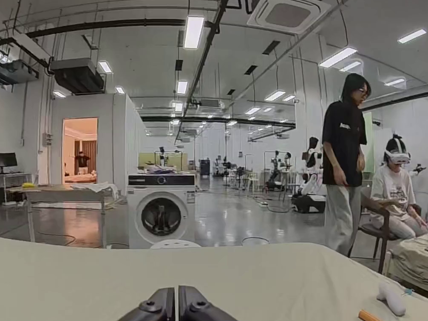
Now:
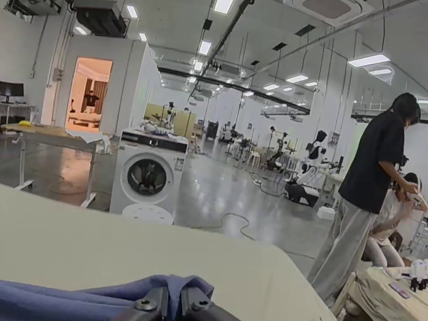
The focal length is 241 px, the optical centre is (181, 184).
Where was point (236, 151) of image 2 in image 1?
[234, 182]
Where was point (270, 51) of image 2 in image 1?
[243, 77]
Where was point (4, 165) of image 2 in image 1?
[11, 233]
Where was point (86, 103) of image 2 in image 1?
[78, 164]
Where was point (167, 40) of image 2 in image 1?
[143, 89]
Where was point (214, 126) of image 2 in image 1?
[206, 162]
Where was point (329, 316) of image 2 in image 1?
[392, 282]
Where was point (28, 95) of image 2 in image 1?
[21, 163]
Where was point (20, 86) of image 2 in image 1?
[12, 155]
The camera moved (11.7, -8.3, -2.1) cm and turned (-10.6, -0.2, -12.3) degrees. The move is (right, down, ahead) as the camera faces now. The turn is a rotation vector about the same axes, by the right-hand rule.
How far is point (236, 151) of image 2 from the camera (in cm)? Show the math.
Same point in image 1: (234, 182)
Lens distortion: small
With the camera's turn undone = (234, 182) rotated by (10.6, 0.2, 12.3) degrees = (240, 149)
Parallax in x = 240 - 236 = 4 px, too small to triangulate
Estimated depth ≈ 768.0 cm
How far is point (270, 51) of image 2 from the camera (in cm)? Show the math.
Same point in image 1: (243, 77)
Lens distortion: too large to triangulate
Estimated depth ≈ 791.1 cm
